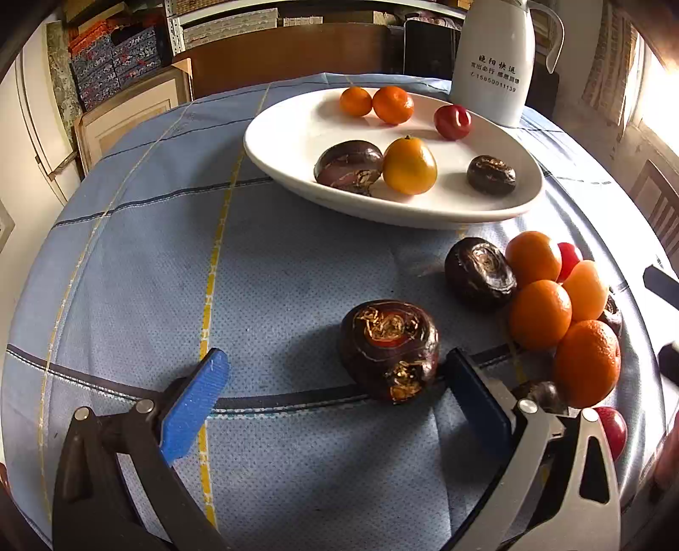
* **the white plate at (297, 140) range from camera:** 215 millimeters
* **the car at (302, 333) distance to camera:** no car in view
